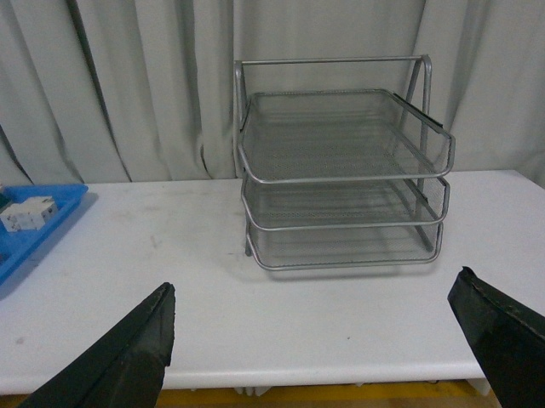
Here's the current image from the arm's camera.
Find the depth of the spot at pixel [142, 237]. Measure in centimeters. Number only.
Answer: 59.4
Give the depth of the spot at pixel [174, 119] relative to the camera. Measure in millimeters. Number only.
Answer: 644
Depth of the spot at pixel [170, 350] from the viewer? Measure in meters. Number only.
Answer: 0.094
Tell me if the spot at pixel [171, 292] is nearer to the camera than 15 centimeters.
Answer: Yes
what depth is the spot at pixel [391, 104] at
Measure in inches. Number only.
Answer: 25.0
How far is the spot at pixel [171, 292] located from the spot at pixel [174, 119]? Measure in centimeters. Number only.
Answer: 60.2
